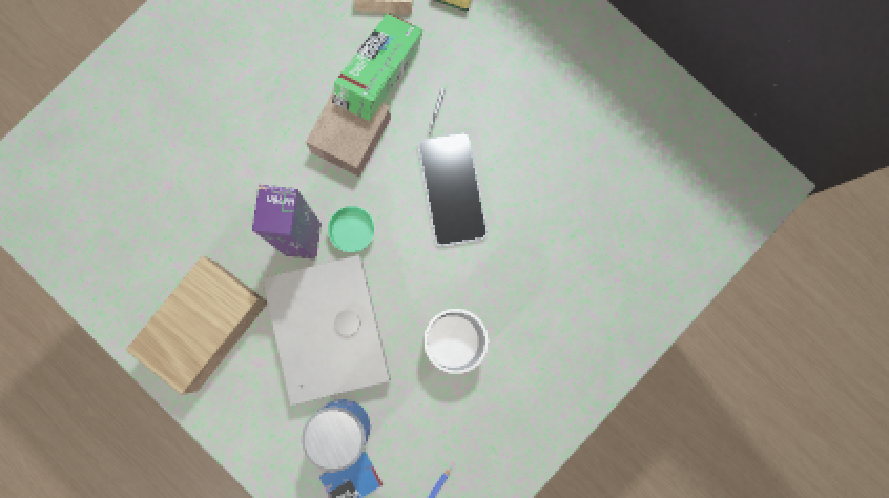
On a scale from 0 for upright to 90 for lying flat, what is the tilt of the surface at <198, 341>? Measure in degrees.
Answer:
about 90°
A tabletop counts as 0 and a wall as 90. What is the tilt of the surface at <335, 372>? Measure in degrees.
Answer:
about 0°
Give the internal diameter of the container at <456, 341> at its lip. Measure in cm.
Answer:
about 7.3 cm
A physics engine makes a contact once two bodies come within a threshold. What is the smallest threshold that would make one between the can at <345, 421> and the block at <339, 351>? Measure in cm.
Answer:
about 0.9 cm
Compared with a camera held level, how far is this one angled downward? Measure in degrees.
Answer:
about 80°
